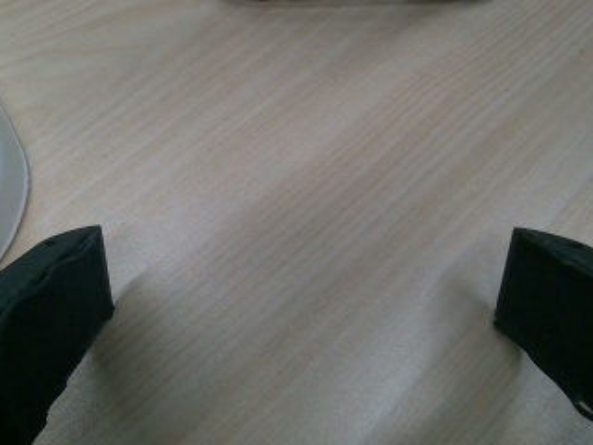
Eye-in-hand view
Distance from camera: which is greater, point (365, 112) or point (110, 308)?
Point (365, 112)
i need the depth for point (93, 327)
~7.7 centimeters
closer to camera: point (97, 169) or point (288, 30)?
Point (97, 169)
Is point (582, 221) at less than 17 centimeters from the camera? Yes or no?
Yes
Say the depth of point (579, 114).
~13.1 centimeters
